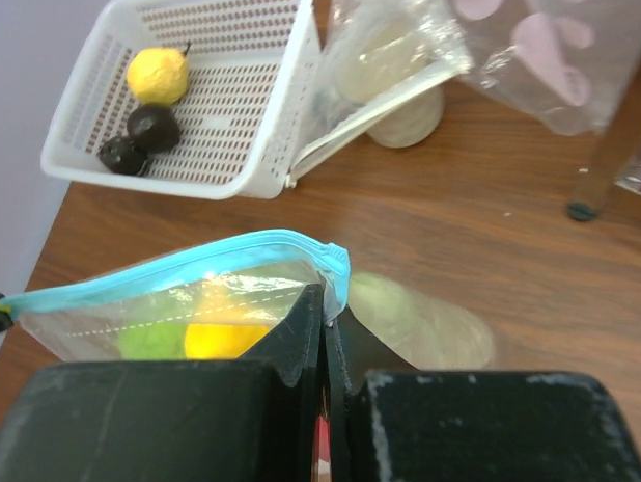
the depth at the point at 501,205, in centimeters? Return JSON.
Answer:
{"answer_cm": 36.0}
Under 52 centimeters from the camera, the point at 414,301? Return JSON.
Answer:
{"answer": true}
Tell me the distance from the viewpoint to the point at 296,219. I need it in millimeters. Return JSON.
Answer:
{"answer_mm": 451}
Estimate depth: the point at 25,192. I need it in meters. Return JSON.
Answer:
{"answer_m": 0.637}
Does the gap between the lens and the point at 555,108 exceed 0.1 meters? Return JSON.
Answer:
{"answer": true}
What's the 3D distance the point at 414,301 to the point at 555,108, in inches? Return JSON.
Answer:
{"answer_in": 7.6}
